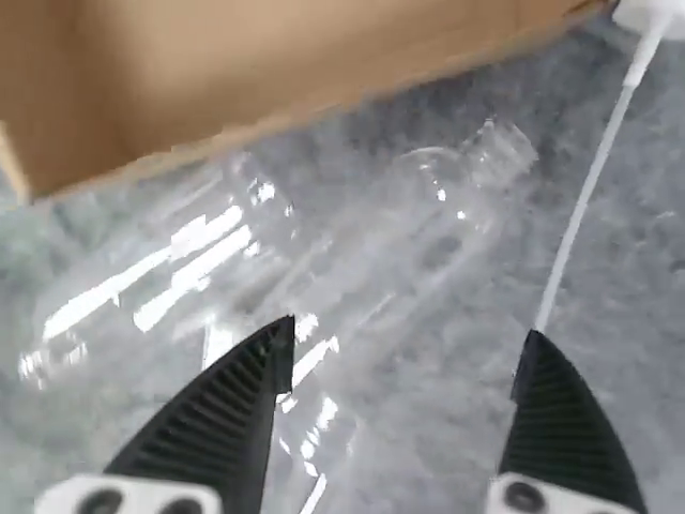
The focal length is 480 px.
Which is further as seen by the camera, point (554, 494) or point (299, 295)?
point (299, 295)

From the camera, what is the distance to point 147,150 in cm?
18.2

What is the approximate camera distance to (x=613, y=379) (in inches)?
7.11

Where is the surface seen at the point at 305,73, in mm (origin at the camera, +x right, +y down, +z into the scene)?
(-16, -63, 166)

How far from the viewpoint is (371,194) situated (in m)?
0.172

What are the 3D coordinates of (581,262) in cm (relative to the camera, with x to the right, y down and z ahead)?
(8.1, 0.2, 17.0)

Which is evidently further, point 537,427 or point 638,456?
point 638,456

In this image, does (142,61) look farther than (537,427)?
Yes

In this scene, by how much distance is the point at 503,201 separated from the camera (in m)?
0.168

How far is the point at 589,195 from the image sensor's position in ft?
0.539

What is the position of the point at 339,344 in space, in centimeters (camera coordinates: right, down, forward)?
(-0.5, 3.4, 18.9)

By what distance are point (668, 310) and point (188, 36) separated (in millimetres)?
194

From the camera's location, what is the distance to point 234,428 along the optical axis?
9.4 cm

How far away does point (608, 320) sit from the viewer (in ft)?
0.573

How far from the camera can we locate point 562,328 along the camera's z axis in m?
0.177

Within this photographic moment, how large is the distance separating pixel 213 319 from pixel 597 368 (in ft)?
0.483

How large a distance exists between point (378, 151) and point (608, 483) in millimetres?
121

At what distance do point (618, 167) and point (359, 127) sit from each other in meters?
0.087

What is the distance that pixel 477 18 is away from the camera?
153mm

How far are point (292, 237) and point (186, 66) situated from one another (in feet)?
0.231

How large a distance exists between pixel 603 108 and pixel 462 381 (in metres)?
0.108
